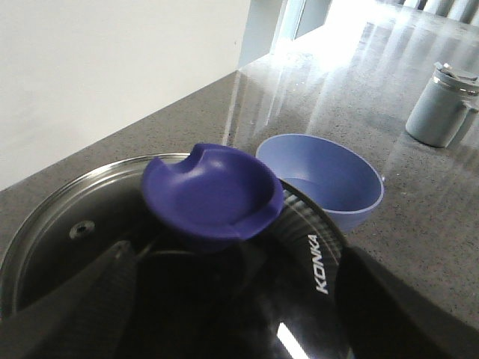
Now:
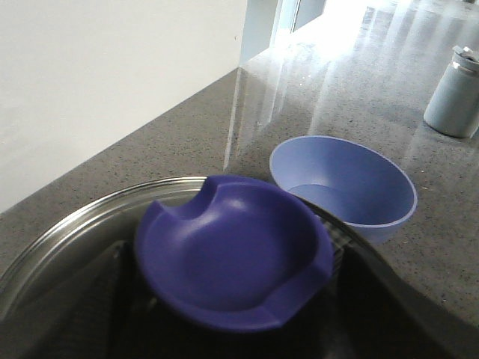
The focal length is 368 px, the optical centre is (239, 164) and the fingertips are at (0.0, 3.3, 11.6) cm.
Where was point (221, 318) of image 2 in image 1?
[199, 229]
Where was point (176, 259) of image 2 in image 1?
[170, 196]
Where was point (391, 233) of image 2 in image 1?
[357, 221]
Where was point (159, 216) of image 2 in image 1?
[159, 167]
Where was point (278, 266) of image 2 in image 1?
[244, 206]
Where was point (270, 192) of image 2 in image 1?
[243, 158]
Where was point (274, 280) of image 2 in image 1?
[240, 214]
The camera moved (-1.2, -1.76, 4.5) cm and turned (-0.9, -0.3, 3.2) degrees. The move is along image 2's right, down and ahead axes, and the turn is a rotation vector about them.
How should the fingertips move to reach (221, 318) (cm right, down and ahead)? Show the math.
In image 1: (199, 229)
Lens distortion: small
With the camera's turn undone = (199, 229) rotated by (0.9, 0.3, -3.2) degrees = (205, 225)
Disparity in y = 225 − 318 = -93 px
Pixels from centre = 225 − 164 = 61 px
Depth = (focal length × move down − pixels from centre × move ahead) / disparity = (368 × (-1.76) − 61 × 4.5) / (-93) = (-647.68 − 274.5) / (-93) = -922.18 / (-93) = 9.9 cm
Right of the camera = (x − centre x) × depth / focal length = (221 − 239) × 9.9 / 368 = -0.5 cm
Down from the camera = (y − centre y) × depth / focal length = (318 − 164) × 9.9 / 368 = 4.1 cm
From the fingertips = (right, down, depth) − fingertips = (-0.5, 4.1, 9.9) − (0.0, 3.3, 11.6) = (-0.5, 0.8, -1.7) cm
If I closed now, would that point be between the fingertips? yes
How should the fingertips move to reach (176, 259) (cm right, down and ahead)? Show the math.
In image 1: (170, 196)
Lens distortion: small
With the camera's turn undone = (170, 196) rotated by (0.9, 0.3, -3.2) degrees = (174, 194)
Disparity in y = 194 − 259 = -65 px
Pixels from centre = 194 − 164 = 30 px
Depth = (focal length × move down − pixels from centre × move ahead) / disparity = (368 × (-1.76) − 30 × 4.5) / (-65) = (-647.68 − 135) / (-65) = -782.68 / (-65) = 12.0 cm
Right of the camera = (x − centre x) × depth / focal length = (176 − 239) × 12.0 / 368 = -2.1 cm
Down from the camera = (y − centre y) × depth / focal length = (259 − 164) × 12.0 / 368 = 3.1 cm
From the fingertips = (right, down, depth) − fingertips = (-2.1, 3.1, 12.0) − (0.0, 3.3, 11.6) = (-2.1, -0.2, 0.4) cm
If I closed now, would that point be between the fingertips? maybe
